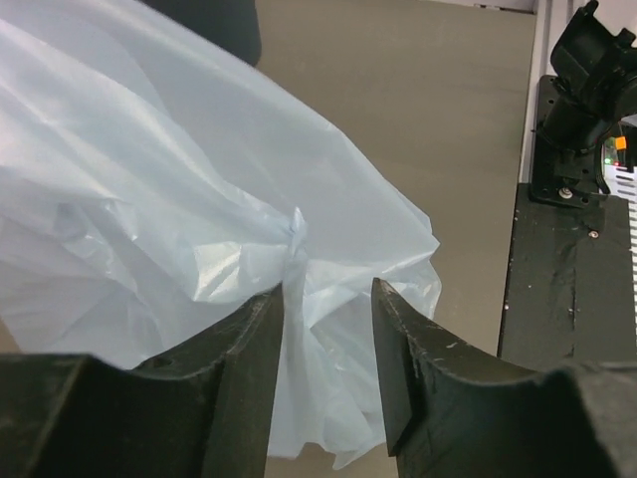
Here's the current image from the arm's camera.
Distance from camera to the spot at (534,300): does it exceed 25 cm? Reply YES or NO.
Answer:
YES
Find the depth of the spot at (554,165). Give it in centimetres. Digits only.
Answer:
43.3
If I drew a straight line from the spot at (285,85) to the spot at (534,300), how long would it be in centimetres? Digits only.
Answer:
39.9
So how far is the spot at (256,228) from the spot at (59,404) in centimetres? Digits only.
Answer:
12.4
